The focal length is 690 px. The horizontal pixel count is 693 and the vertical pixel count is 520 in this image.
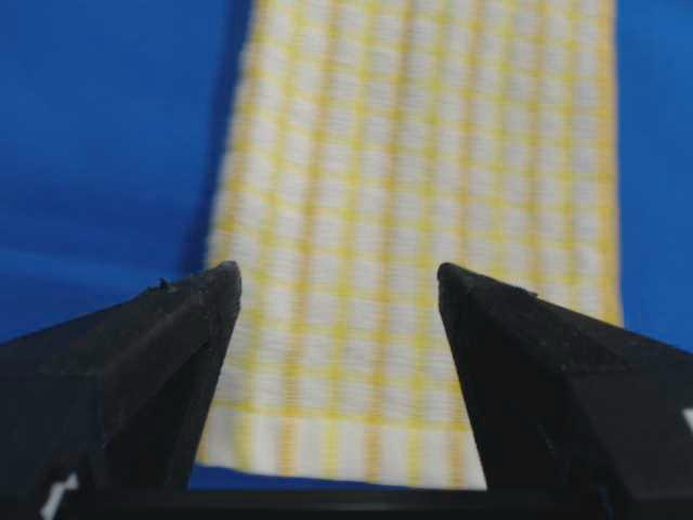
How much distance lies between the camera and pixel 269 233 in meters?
0.23

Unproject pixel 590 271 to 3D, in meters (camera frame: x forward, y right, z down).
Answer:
(0.251, 0.093, 0.006)

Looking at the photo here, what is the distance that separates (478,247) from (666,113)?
10.4 centimetres

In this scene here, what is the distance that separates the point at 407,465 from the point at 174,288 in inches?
4.64

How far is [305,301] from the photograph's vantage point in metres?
0.23

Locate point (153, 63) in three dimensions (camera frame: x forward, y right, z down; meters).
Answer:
(0.238, -0.063, -0.067)

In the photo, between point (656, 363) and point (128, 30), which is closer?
point (656, 363)

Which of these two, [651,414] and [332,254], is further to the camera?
[332,254]

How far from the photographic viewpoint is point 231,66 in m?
0.24

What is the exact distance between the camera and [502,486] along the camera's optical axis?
0.399 ft

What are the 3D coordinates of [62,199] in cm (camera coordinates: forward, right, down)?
(22.1, -8.7, -1.8)

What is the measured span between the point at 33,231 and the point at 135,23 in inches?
3.20

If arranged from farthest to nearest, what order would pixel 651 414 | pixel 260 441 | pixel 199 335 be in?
pixel 260 441
pixel 199 335
pixel 651 414

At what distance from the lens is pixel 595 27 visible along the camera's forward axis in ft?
0.91

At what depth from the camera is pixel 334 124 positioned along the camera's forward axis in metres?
0.24

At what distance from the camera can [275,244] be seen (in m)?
0.23

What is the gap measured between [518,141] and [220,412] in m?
0.14

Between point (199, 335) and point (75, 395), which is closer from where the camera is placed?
point (75, 395)

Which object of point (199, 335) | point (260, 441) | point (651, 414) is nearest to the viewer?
point (651, 414)

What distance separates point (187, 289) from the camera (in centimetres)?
13.8

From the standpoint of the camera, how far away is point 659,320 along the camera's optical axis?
9.92 inches

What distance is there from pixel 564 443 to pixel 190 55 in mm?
195

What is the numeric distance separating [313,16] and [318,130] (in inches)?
1.70
